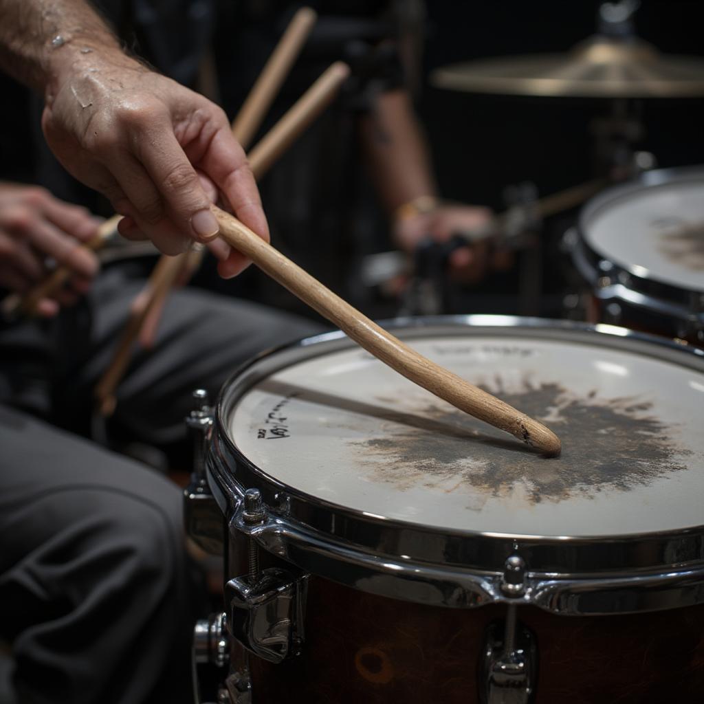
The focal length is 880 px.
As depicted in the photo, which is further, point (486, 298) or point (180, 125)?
point (486, 298)

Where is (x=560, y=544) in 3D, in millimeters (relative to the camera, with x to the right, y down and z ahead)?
(110, 102, 465)

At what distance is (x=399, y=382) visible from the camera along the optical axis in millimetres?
725

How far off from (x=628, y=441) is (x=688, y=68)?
123 centimetres

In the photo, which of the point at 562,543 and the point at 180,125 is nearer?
the point at 562,543

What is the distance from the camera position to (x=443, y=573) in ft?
1.56

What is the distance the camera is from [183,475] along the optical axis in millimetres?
1388

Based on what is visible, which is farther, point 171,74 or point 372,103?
point 372,103

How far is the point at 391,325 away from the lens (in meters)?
0.78

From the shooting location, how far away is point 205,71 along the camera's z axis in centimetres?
138

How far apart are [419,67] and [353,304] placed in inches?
42.4

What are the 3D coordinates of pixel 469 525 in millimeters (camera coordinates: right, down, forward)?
(67, 99, 500)

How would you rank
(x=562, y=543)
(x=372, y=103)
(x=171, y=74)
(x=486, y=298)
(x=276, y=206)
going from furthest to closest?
(x=486, y=298) > (x=276, y=206) > (x=372, y=103) > (x=171, y=74) > (x=562, y=543)

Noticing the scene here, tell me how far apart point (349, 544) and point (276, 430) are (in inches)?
6.1

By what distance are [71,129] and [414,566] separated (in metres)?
0.39

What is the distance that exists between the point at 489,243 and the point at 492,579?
43.1 inches

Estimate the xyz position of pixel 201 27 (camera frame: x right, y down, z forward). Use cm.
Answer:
(-22, -49, 131)

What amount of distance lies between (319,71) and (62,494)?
1159 millimetres

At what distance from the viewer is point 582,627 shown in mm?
490

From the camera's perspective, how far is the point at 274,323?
4.36 ft

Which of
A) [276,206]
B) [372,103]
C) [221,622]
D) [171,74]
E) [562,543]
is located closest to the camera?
[562,543]

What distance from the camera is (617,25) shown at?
158 cm

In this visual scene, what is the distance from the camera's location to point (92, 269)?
3.34 ft
